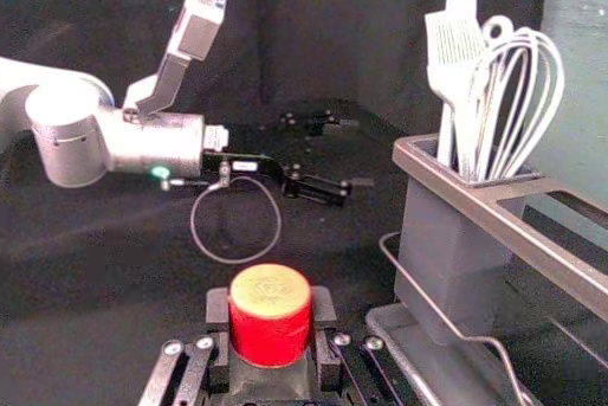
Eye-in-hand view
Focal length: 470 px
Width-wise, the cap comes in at 24 millimetres.
